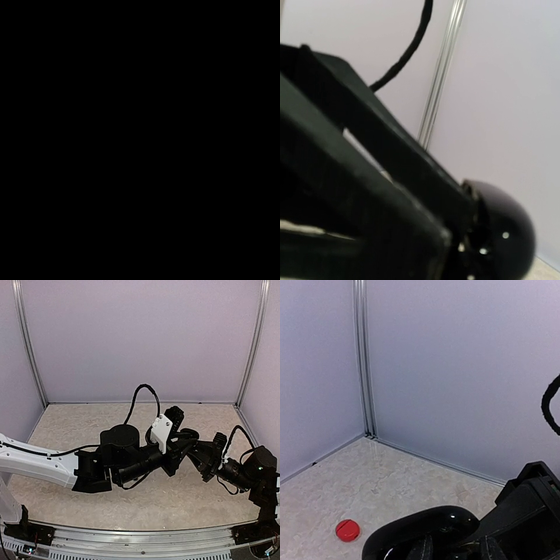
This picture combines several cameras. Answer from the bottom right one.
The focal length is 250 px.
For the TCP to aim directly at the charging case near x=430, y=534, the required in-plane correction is 0.010 metres left and 0.008 metres up.
